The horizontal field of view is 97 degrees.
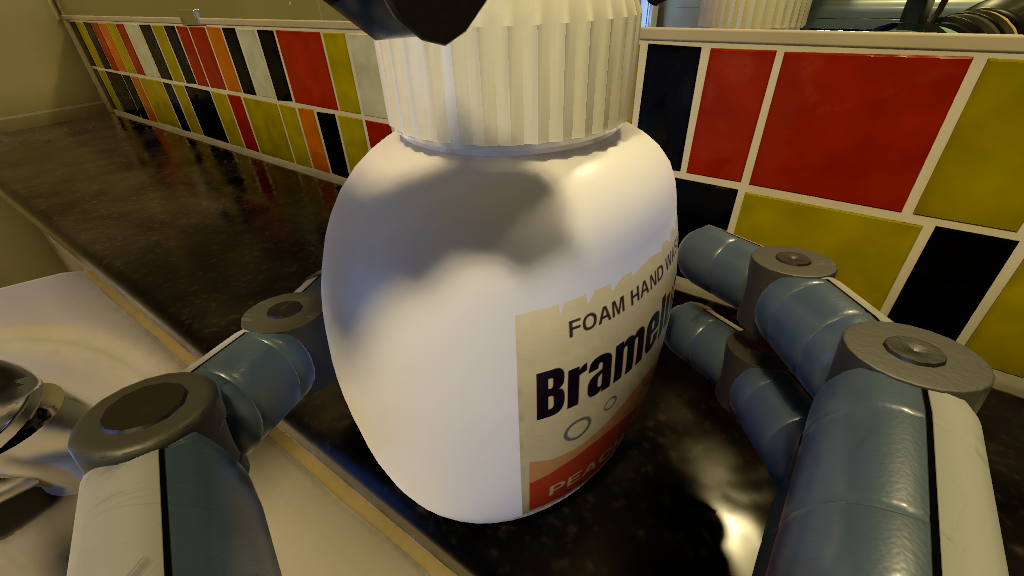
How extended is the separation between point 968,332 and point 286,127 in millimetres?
405

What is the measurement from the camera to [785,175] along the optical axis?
165 millimetres

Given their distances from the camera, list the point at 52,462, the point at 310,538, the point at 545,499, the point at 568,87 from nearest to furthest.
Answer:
1. the point at 568,87
2. the point at 545,499
3. the point at 310,538
4. the point at 52,462

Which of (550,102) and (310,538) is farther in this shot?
(310,538)

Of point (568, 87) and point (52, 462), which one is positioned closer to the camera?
point (568, 87)

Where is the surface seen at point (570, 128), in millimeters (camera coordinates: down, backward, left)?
(-26, -75, -10)

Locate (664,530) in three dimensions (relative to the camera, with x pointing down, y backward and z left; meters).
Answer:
(0.063, -0.118, -0.040)

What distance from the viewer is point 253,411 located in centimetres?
8.5

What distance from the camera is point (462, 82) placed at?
0.230 feet

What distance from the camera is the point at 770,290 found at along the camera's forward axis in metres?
0.09

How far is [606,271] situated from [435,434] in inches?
1.71

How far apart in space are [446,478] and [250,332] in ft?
0.17

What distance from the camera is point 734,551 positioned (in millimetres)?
113

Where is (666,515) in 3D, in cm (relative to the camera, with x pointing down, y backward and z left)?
(6.1, -12.2, -4.1)

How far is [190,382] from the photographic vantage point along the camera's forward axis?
0.265ft

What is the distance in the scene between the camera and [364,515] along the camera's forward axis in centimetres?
24.9

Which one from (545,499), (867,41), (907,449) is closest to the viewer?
(907,449)

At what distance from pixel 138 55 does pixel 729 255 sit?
581 millimetres

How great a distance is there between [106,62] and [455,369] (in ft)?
2.19

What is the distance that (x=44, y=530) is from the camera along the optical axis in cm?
26.7

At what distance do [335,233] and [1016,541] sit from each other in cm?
17.6

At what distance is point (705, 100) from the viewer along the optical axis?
0.17 metres

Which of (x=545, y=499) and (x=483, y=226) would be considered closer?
(x=483, y=226)
